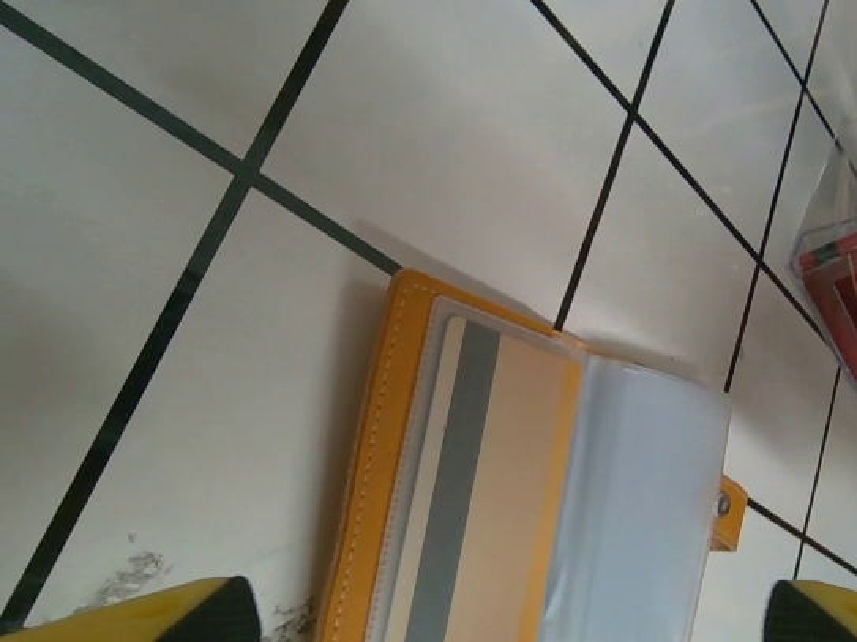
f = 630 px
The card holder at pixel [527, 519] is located 0.082 m from the end effector's fingertips.
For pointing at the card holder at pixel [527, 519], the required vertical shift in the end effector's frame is down.
